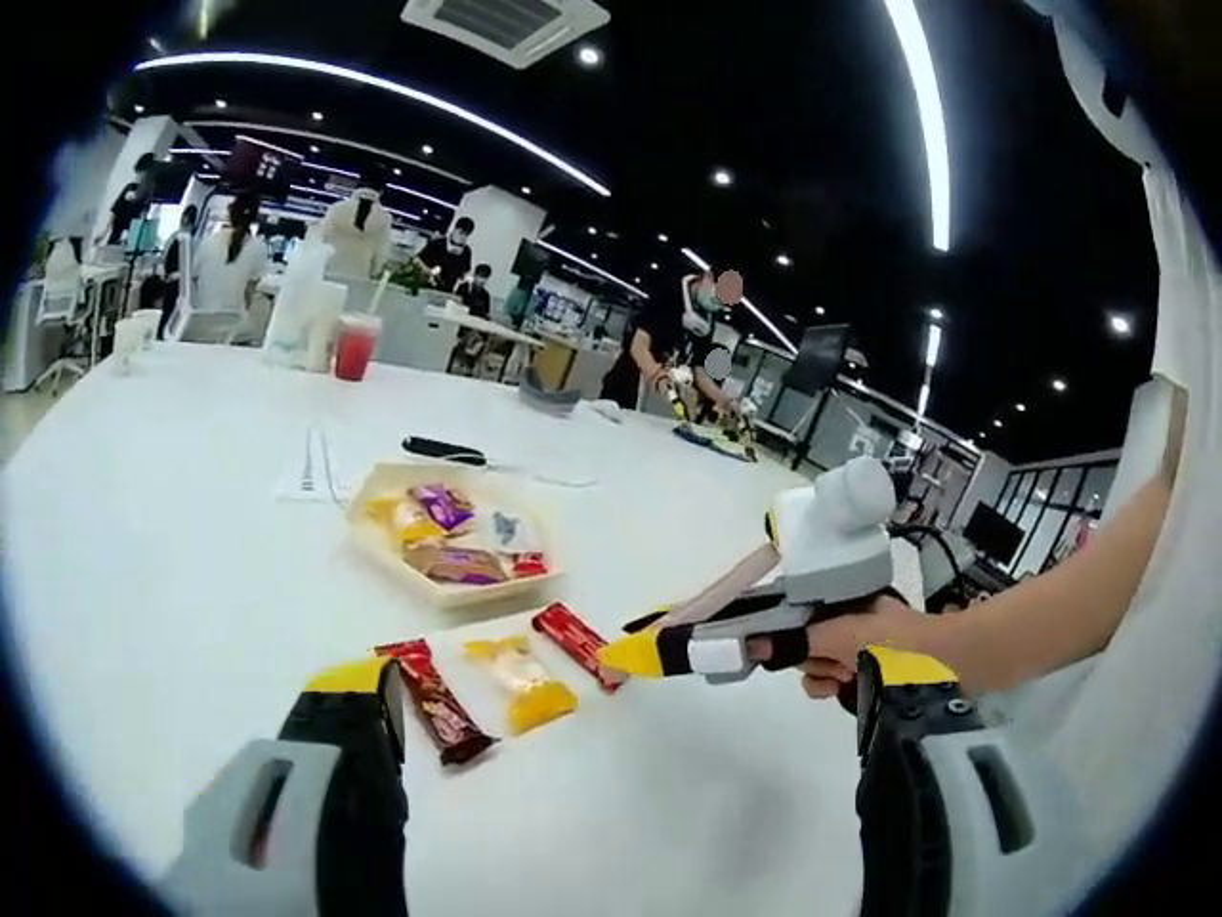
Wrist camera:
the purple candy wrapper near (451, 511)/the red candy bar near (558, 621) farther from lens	the purple candy wrapper
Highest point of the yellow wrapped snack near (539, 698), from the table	0.8 inches
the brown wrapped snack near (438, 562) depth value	11.4 inches
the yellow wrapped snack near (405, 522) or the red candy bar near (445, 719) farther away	the yellow wrapped snack
